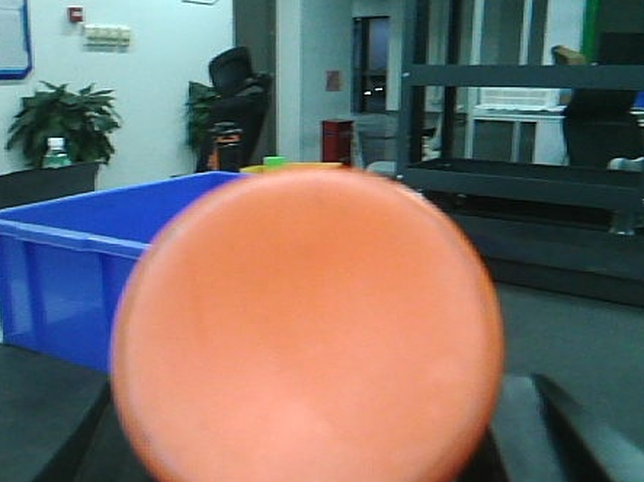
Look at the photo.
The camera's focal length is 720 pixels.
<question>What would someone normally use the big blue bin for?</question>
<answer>It is normally used for storing or carrying things.</answer>
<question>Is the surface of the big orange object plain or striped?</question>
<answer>Plain</answer>
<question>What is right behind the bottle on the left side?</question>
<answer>A leafy green plant is right behind the bottle.</answer>
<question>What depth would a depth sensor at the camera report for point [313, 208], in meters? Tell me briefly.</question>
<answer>0.096m.</answer>
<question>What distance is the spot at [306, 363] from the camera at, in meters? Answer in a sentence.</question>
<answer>Its depth is about 0.087m.</answer>
